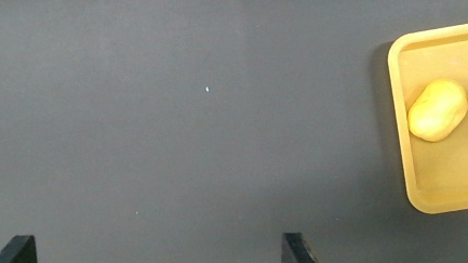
Question: How long does the potato located at (439, 109) measure from end to end in m? Just the number.
Answer: 0.091

